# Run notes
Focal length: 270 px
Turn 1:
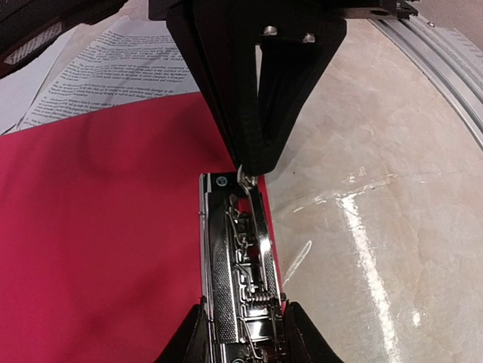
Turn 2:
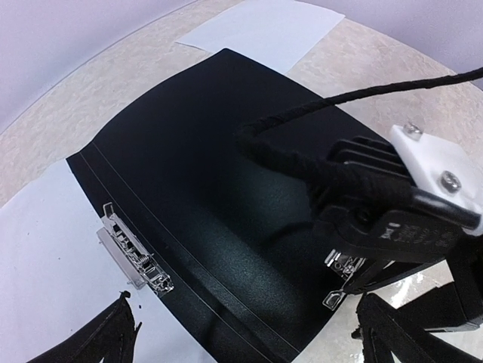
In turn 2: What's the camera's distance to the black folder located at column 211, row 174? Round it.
10 inches
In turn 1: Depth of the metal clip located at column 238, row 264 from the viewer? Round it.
4 inches
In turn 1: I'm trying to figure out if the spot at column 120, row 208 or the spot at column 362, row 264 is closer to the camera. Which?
the spot at column 362, row 264
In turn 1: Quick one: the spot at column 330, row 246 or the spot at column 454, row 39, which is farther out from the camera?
the spot at column 454, row 39
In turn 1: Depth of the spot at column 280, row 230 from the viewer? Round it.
5 inches
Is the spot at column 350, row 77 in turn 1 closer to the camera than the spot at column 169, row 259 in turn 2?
yep
